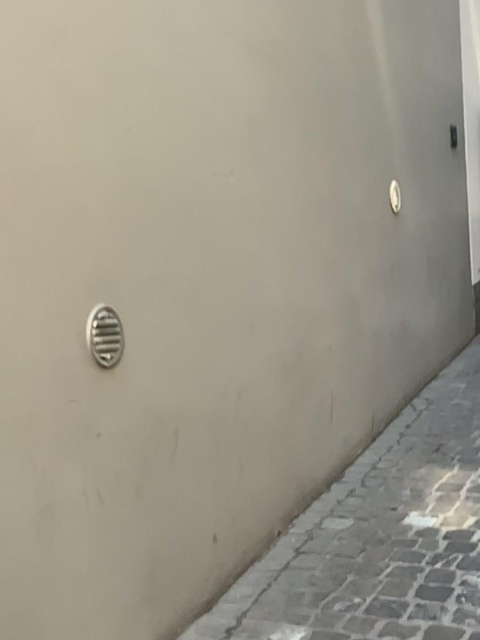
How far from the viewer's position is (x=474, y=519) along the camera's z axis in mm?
3162

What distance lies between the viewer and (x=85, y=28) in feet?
7.66

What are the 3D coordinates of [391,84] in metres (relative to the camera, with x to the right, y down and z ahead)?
(0.73, -1.13, 4.69)

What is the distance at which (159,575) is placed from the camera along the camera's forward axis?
2.56 metres

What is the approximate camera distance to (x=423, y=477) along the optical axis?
3.63 meters

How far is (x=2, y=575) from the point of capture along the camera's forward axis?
2.01 m

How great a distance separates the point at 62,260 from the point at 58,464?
454 millimetres

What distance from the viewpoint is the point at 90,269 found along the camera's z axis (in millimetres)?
2339

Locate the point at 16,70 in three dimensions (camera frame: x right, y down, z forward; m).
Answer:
(-0.47, -0.52, 2.10)

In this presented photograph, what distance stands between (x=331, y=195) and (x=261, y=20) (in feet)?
2.72

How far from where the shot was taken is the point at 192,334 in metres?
2.78

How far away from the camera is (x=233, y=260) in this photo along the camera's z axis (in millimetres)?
3040

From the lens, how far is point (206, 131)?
2.90 meters

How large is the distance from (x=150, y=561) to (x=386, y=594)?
2.24 feet

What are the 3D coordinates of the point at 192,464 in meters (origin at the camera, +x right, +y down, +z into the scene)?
(-0.13, 0.40, 2.74)
